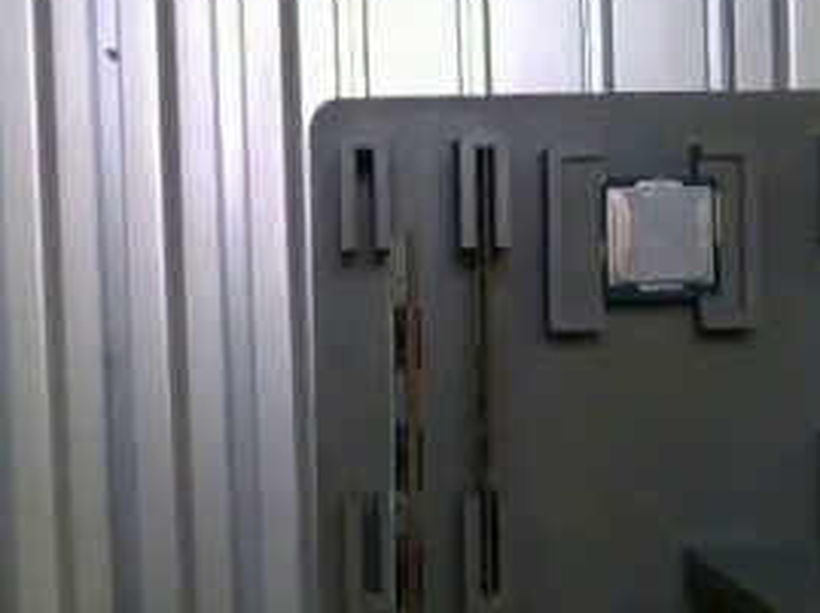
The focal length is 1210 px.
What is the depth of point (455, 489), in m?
0.379
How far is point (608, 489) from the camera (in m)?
0.381
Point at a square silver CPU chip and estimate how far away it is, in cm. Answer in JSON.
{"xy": [659, 221], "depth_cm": 36.6}
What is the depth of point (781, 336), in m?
0.378
